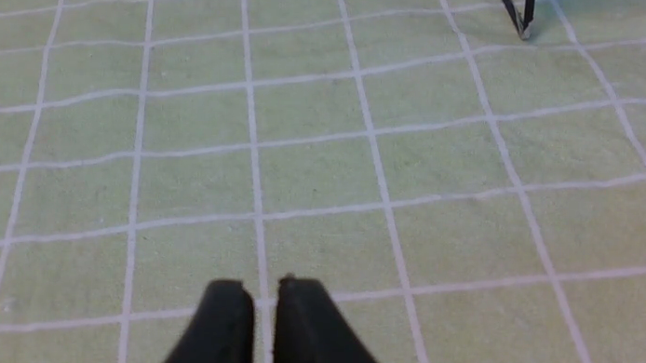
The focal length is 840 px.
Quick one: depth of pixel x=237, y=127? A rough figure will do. Around 35 cm.
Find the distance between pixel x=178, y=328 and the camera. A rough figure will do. Looks like 28 cm.
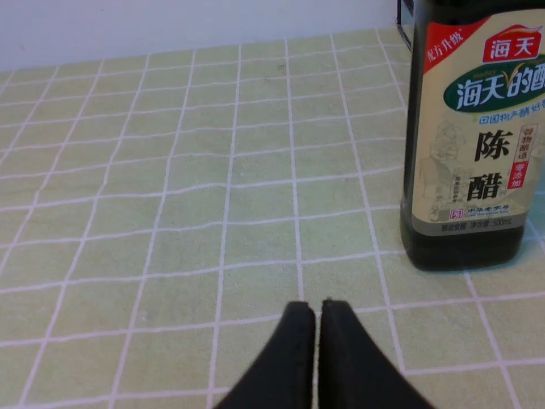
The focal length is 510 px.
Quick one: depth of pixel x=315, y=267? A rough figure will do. Around 31 cm.
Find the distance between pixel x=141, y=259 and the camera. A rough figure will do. Looks like 32 cm.
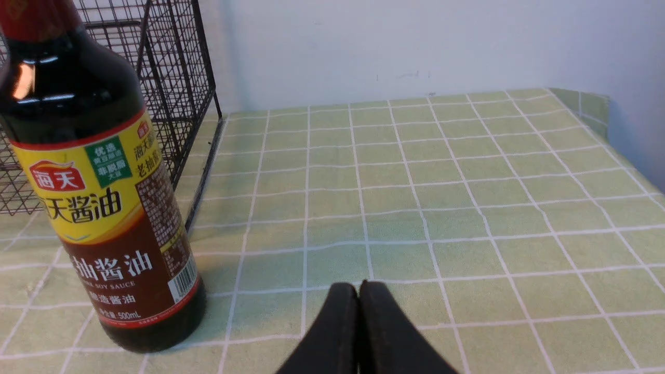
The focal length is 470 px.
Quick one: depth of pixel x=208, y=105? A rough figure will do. Around 52 cm.
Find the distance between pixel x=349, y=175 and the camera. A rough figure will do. Looks like 46 cm.
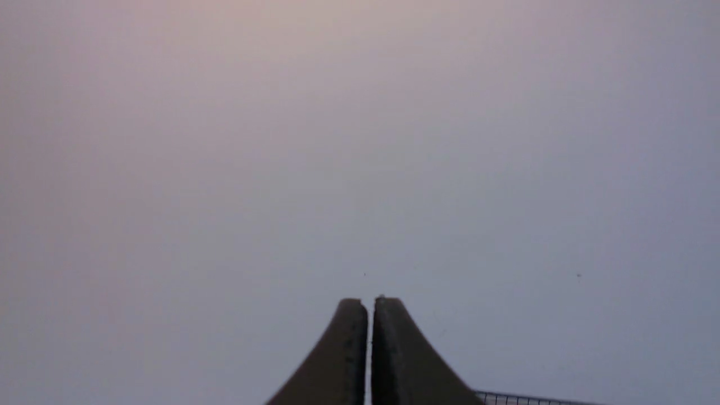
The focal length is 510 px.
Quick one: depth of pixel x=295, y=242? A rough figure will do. Around 58 cm.
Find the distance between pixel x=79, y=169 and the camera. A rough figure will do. Looks like 55 cm.
